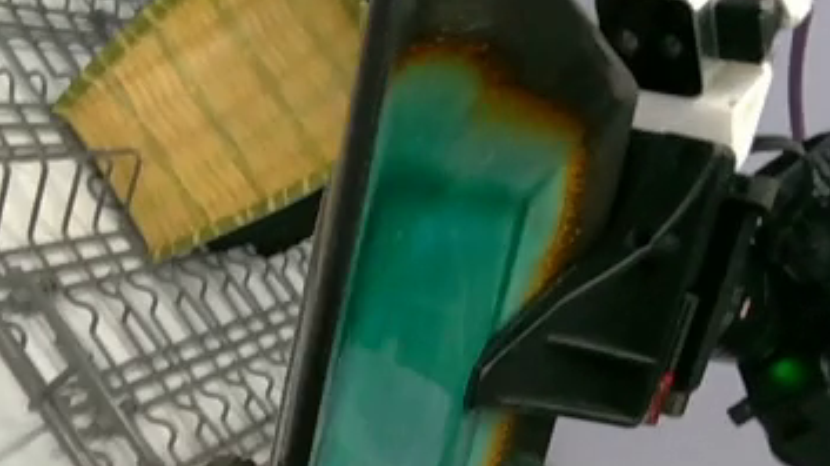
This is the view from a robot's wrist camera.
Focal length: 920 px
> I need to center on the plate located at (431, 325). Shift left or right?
Right.
